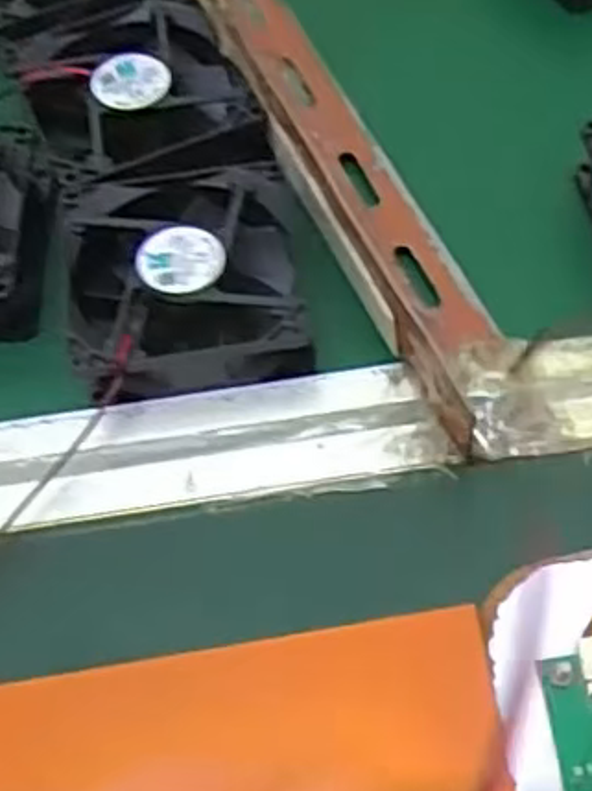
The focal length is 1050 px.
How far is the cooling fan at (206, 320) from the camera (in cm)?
36.9
